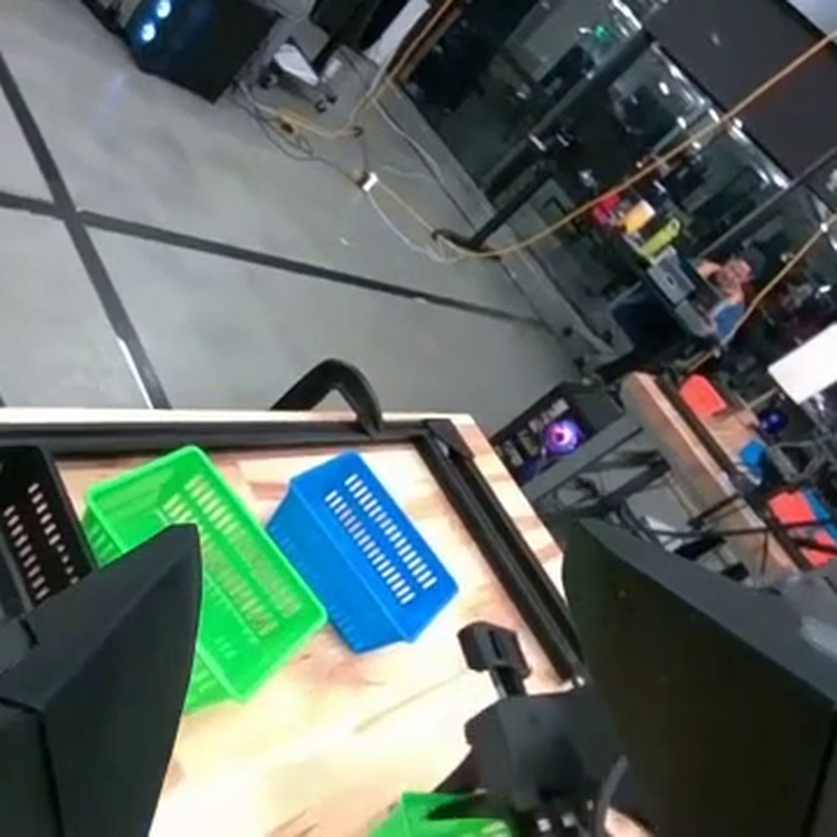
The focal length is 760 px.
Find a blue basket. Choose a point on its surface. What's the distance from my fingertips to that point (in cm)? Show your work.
Where the fingertips would meet: at (384, 557), depth ≈ 11.0 cm
Blue basket: at (331, 554), depth ≈ 57.6 cm
Forward = object depth − fingertip depth = 57.6 − 11.0 = 46.6 cm
Right of the fingertips ≈ 0.3 cm
Down from the fingertips ≈ 7.9 cm
Total distance = √(forward² + right² + down²) = √(46.6² + 0.3² + 7.9²) = 47.3 cm
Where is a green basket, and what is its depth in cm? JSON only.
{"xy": [263, 614], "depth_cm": 51.8}
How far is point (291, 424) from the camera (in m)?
0.706
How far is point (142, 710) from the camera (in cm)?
8.0
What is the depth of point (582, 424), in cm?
266.0
